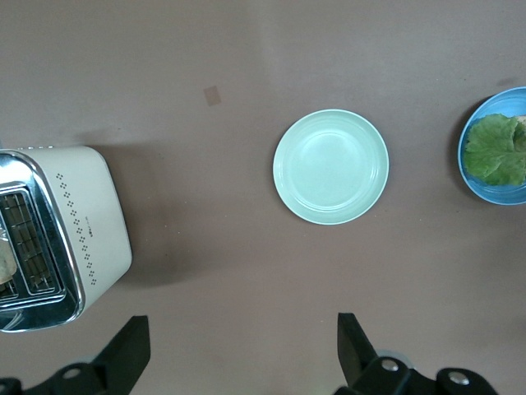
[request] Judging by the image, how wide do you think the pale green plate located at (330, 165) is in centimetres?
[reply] 20.1 cm
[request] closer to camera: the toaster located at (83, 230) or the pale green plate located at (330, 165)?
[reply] the toaster
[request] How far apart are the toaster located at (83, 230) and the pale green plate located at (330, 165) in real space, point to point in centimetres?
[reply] 40.5 cm
